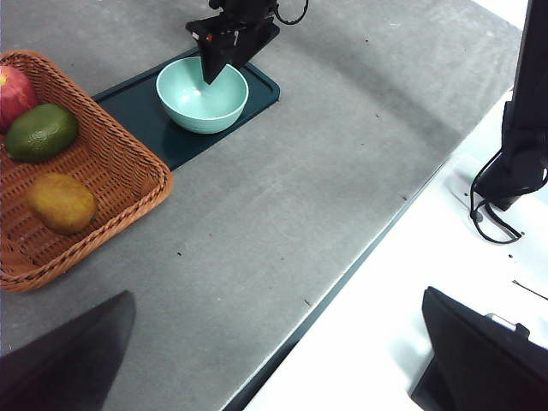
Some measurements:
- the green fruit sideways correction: 11 inches left
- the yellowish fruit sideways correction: 9 inches left
